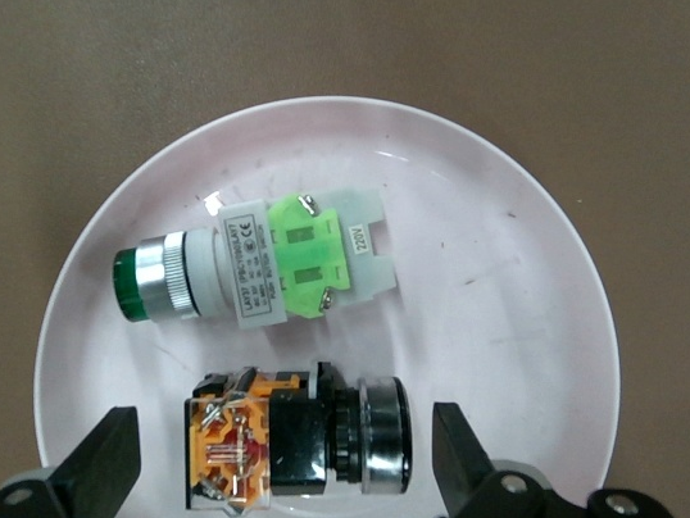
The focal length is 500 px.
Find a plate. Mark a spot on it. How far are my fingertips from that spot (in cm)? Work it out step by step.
Where the fingertips would meet: at (288, 416), depth ≈ 16.4 cm
Plate: at (496, 326), depth ≈ 17.5 cm
Forward = object depth - fingertip depth = 17.5 - 16.4 = 1.1 cm
Right of the fingertips ≈ 7.3 cm
Down from the fingertips ≈ -2.8 cm
Distance = √(forward² + right² + down²) = √(1.1² + 7.3² + (-2.8)²) = 7.9 cm
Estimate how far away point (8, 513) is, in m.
0.098
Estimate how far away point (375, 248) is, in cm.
17.3
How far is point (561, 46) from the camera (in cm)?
17.9
